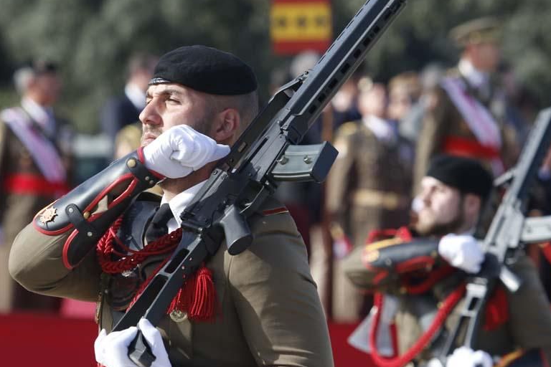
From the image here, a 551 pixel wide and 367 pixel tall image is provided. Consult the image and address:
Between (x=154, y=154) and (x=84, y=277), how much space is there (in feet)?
2.28

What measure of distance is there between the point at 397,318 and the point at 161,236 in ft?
12.7

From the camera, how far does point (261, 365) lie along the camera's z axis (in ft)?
19.3

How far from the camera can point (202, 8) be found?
137 ft

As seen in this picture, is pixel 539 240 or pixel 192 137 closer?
pixel 192 137

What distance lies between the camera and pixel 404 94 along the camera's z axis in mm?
22702

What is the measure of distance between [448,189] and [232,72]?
388 centimetres

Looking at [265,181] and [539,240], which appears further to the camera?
[539,240]

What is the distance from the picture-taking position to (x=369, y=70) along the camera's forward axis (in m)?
36.0

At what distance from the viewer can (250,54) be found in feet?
138

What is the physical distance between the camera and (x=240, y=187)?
6089 mm

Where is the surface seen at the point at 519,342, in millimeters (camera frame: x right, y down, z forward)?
(922, 603, 9654)

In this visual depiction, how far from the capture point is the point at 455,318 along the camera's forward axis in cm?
972

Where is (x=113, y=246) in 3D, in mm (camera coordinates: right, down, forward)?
(-408, 160, 6445)

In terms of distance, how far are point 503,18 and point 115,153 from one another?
1733 cm

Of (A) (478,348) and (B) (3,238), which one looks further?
(B) (3,238)

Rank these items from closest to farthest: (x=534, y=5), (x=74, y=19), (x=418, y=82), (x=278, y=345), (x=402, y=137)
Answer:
(x=278, y=345)
(x=402, y=137)
(x=418, y=82)
(x=534, y=5)
(x=74, y=19)

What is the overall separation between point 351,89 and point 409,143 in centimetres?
233

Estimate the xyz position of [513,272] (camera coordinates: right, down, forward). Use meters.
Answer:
(0.91, 0.34, 9.76)

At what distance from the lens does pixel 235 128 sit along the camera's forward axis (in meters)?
6.36

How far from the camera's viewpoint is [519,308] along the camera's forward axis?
9.66 meters

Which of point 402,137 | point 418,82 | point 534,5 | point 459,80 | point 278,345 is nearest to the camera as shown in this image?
point 278,345

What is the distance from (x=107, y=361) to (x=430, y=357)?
4.27 m
